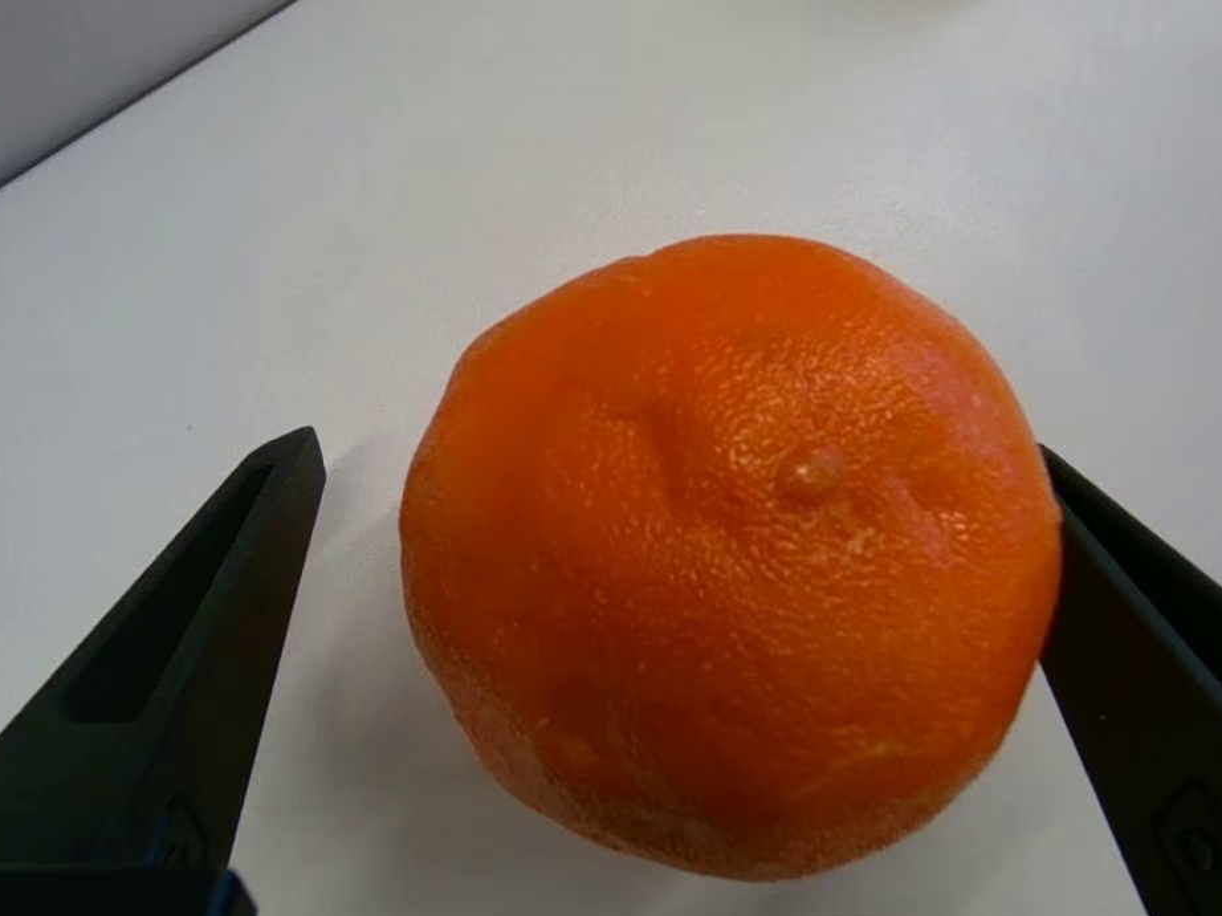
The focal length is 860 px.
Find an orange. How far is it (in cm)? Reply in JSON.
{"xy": [733, 515], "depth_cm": 7.5}
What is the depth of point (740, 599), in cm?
7.4
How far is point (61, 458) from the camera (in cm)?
14.3
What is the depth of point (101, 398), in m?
0.145
